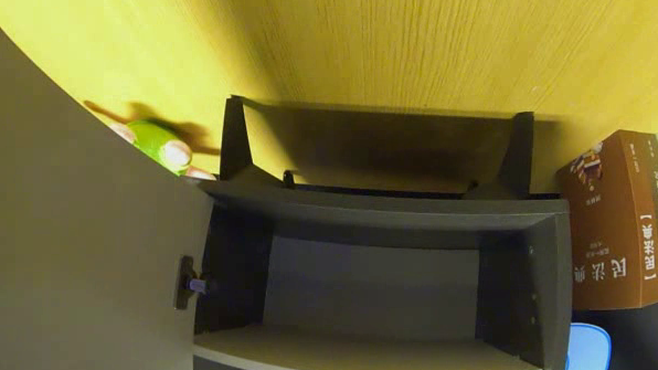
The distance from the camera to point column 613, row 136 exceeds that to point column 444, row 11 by 150 mm.
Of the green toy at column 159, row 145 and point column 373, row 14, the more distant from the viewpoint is the green toy at column 159, row 145.
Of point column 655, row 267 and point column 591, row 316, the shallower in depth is point column 655, row 267.
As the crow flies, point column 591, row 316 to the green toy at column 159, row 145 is 928 mm.
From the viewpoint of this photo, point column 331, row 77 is 342 mm away.
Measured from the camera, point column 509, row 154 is 370 mm away.
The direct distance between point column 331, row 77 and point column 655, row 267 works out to 488 mm.
